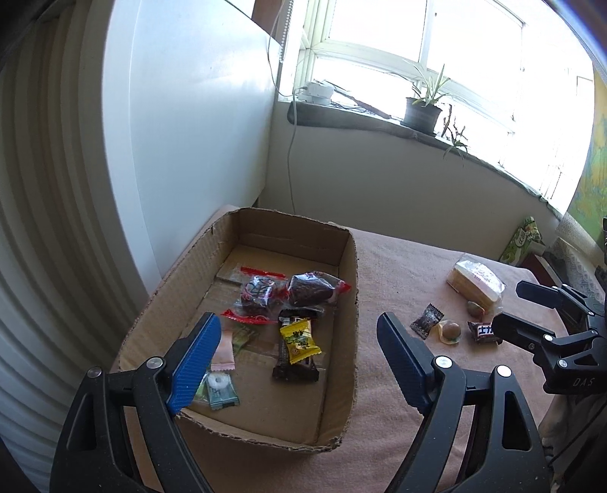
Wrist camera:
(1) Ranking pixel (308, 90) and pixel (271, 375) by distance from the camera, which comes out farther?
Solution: pixel (308, 90)
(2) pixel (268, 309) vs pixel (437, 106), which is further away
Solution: pixel (437, 106)
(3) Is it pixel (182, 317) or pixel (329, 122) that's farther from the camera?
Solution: pixel (329, 122)
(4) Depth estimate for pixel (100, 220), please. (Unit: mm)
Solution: around 170 mm
